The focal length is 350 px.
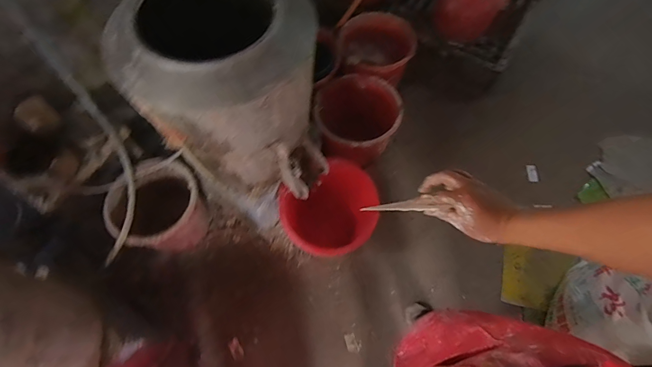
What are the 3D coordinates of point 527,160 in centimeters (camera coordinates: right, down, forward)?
(101.2, -11.8, 173.9)

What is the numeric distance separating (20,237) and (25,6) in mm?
804

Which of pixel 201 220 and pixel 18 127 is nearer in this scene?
pixel 18 127

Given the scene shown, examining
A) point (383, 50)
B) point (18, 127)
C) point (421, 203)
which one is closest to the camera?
point (421, 203)

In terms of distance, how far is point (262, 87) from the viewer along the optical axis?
705mm

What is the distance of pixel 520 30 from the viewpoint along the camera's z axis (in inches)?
76.27

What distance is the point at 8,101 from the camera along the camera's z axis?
3.387 ft

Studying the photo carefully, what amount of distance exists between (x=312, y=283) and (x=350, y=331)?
0.232m

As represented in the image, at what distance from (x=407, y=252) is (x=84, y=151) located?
1.217m

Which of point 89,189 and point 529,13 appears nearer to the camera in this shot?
point 89,189

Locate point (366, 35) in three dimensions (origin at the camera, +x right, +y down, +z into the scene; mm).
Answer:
(182, -663, 1553)

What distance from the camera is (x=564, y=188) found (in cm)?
167.8

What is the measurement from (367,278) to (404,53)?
979 millimetres

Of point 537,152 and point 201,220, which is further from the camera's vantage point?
point 537,152

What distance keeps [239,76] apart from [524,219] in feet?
1.807

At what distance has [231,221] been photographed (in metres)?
1.462

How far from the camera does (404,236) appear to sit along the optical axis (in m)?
1.445

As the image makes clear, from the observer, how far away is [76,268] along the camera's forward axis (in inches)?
55.04

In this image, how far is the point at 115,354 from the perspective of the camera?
976mm

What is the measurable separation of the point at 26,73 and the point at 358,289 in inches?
52.05

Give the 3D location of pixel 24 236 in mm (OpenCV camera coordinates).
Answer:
(-1078, 189, 1235)

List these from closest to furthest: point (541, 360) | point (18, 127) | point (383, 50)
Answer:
point (541, 360)
point (18, 127)
point (383, 50)

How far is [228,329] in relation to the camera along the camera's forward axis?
4.352 ft
